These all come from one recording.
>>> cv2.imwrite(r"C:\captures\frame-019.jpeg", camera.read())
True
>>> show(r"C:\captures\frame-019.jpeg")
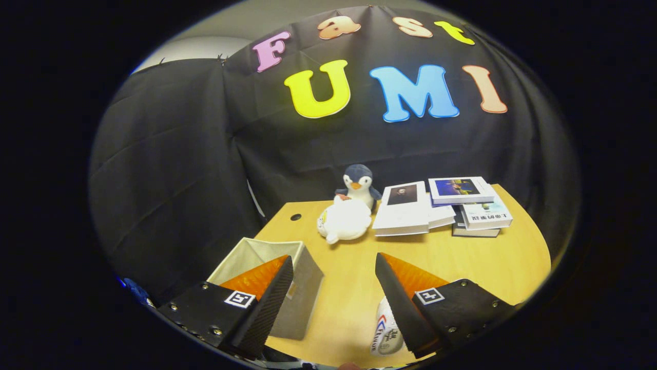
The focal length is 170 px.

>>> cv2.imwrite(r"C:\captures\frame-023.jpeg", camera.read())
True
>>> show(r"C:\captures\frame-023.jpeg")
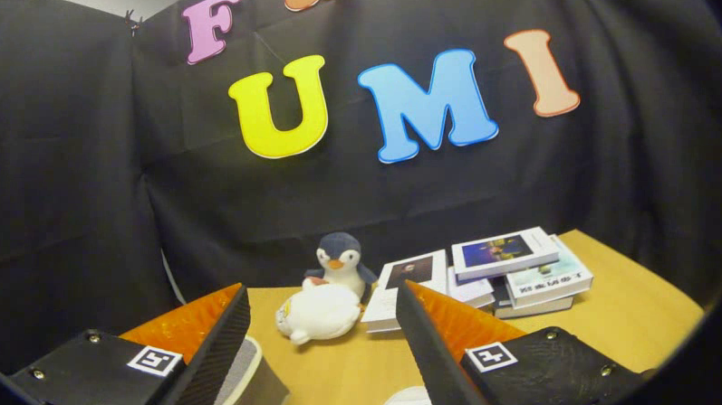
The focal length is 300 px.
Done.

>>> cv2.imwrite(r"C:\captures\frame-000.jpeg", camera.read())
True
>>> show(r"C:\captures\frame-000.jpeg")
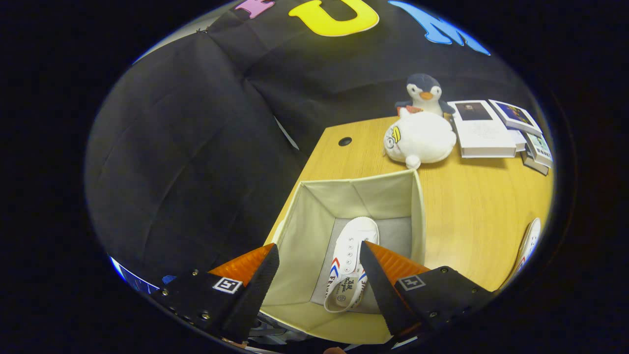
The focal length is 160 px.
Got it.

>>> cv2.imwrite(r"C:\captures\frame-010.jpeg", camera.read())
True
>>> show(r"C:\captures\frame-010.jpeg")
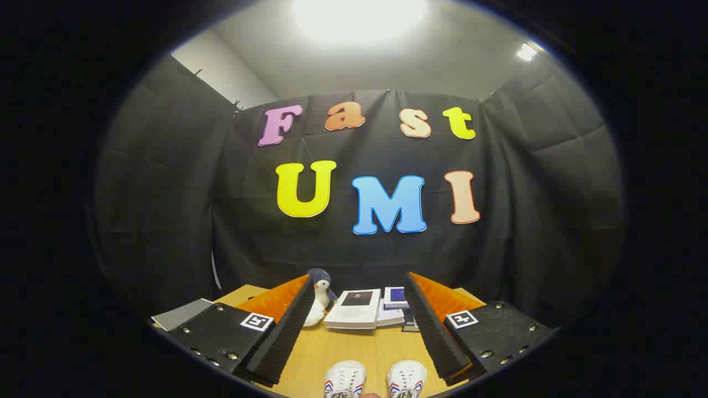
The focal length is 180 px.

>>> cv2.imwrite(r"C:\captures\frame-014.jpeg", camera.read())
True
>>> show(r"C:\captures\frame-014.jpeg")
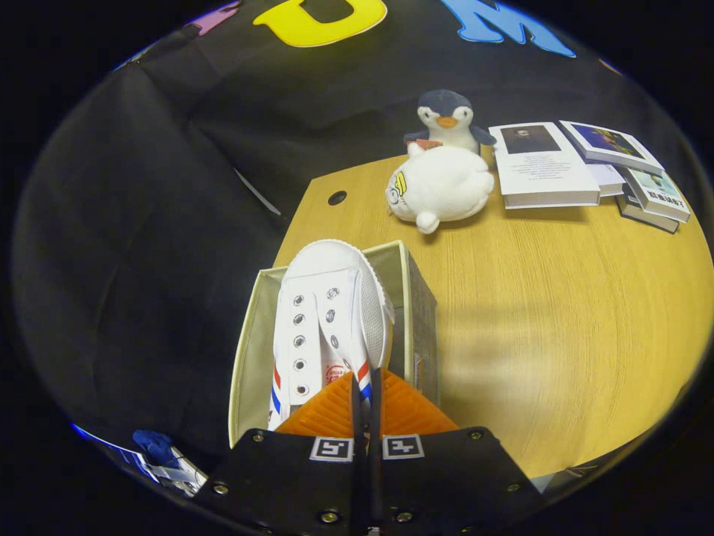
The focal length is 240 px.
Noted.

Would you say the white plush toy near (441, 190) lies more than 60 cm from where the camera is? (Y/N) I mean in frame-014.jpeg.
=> N.
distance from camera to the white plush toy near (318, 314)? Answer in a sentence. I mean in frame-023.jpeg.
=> The white plush toy near (318, 314) sits about 55.7 cm away.
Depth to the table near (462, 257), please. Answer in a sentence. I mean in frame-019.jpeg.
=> The table near (462, 257) sits about 32.3 cm away.
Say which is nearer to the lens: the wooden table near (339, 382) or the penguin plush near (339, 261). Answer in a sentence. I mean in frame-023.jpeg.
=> That would be the wooden table.
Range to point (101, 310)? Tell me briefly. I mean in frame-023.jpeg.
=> Somewhere near 65.9 cm.
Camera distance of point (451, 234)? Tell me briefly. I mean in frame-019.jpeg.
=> Approximately 41.7 cm.
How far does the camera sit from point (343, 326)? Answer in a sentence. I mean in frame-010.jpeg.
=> I'd say 44.5 cm.
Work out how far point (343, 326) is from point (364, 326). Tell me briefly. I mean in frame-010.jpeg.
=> Roughly 6.5 cm.
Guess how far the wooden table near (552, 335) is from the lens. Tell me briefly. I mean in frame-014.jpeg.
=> Approximately 23.8 cm.
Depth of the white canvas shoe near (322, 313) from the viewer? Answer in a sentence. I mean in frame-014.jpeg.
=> The depth is 15.9 cm.
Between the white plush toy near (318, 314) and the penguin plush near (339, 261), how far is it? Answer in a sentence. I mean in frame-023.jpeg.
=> They're about 15.6 cm apart.
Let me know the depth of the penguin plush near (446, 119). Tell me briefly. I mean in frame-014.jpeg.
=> Maybe 33.6 cm.
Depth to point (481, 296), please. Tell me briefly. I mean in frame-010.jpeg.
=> Roughly 72.2 cm from the viewpoint.
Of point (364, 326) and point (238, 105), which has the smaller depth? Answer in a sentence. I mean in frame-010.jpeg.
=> That would be point (364, 326).
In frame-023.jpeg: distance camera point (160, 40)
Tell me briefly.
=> Maybe 85.0 cm.
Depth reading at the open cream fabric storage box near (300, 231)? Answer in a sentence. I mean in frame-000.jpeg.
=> It's about 26.3 cm away.
